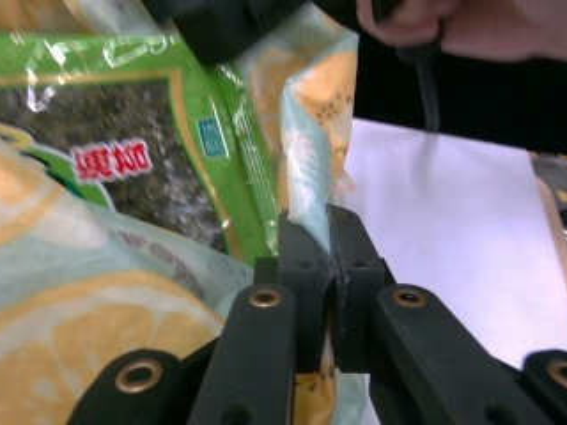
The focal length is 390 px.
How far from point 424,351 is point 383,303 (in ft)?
0.045

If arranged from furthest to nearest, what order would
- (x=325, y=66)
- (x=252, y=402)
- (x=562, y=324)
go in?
(x=562, y=324) → (x=325, y=66) → (x=252, y=402)

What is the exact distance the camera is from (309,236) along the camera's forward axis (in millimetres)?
94

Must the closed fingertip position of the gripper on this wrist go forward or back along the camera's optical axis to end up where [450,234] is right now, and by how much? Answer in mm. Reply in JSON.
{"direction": "forward", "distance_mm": 144}

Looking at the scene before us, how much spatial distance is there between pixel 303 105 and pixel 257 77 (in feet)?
0.157

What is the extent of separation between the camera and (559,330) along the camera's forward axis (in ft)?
0.716

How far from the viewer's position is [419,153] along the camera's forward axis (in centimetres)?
31.3

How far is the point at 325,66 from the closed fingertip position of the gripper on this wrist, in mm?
59

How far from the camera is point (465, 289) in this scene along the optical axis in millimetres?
230

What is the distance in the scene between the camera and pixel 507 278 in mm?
238

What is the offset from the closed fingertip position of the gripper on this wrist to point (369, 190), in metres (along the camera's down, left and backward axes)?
(-0.024, -0.054, -0.166)

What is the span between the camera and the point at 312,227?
9.6 centimetres

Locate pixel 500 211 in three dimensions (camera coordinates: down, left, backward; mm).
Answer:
(-1, -156, -277)

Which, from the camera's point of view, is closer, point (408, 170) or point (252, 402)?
point (252, 402)

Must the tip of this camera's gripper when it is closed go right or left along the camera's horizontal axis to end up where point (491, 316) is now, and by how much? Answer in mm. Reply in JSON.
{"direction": "right", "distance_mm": 111}

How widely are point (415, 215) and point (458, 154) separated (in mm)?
87

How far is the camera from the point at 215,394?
0.050 m

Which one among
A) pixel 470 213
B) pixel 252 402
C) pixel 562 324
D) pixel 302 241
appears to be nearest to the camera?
pixel 252 402

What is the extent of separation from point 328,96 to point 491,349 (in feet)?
0.554

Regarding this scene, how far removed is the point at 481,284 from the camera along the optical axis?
9.21 inches

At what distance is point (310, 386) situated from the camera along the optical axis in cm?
7.8

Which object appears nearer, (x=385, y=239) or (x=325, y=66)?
(x=325, y=66)

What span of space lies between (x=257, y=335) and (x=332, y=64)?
0.101m

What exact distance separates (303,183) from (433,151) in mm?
246

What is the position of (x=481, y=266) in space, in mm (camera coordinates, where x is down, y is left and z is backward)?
(34, -124, -243)

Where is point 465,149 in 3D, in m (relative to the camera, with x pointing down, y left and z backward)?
(-0.053, -0.152, -0.322)

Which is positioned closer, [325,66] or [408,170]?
[325,66]
